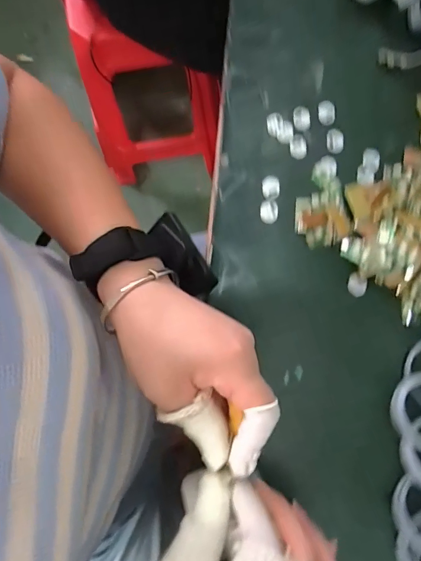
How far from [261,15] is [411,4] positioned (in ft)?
0.552

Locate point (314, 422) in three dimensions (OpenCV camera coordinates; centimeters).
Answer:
(10.0, 13.6, 35.0)

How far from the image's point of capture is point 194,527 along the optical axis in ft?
0.697

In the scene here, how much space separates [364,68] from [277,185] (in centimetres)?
19.0

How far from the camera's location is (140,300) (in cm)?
22.9

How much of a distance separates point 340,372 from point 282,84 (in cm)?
30.7

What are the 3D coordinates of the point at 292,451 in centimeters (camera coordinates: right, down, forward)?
(7.8, 16.1, 34.4)

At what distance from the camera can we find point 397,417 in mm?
306

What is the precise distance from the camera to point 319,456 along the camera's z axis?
33.8cm

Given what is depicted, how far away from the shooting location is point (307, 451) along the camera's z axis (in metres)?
0.341

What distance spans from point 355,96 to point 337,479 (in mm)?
407

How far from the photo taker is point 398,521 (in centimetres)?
29.0

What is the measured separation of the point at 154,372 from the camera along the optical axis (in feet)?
0.708

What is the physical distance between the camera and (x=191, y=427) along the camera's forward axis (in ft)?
0.740

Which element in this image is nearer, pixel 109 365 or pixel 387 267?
pixel 109 365

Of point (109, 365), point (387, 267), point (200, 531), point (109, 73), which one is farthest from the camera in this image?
point (109, 73)

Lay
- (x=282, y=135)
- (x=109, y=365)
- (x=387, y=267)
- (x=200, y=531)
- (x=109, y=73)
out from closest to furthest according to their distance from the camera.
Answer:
(x=200, y=531), (x=109, y=365), (x=387, y=267), (x=282, y=135), (x=109, y=73)

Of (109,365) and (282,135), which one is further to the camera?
(282,135)

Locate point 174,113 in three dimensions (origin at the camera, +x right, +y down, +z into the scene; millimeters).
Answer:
(-110, -520, 1191)

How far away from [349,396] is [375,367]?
0.038 metres

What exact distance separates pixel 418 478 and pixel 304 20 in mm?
470

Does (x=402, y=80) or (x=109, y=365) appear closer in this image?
(x=109, y=365)

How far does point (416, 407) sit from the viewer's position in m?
0.317
